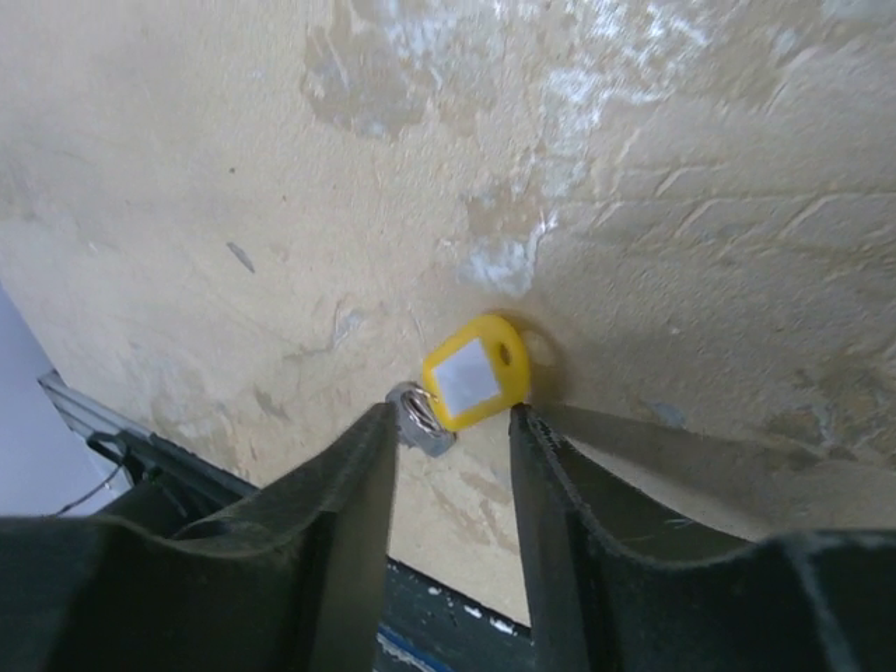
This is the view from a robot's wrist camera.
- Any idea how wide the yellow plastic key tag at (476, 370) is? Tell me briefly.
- To grasp the yellow plastic key tag at (476, 370), the gripper must open about 2 cm.
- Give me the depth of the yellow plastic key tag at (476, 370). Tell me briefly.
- Along the camera's viewing axis, the yellow plastic key tag at (476, 370) is 15 cm out.
